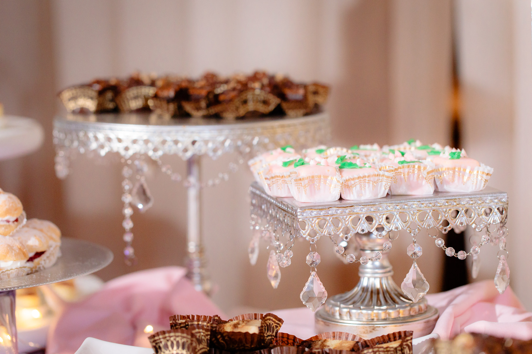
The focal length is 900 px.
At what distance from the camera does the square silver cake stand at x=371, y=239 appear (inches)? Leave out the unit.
35
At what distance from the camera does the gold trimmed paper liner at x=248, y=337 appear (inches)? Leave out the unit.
30
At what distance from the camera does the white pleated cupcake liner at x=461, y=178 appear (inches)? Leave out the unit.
33
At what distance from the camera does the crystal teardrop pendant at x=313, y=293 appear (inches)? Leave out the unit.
31
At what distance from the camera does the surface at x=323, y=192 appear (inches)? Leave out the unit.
31
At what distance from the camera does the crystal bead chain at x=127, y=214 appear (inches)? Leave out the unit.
42
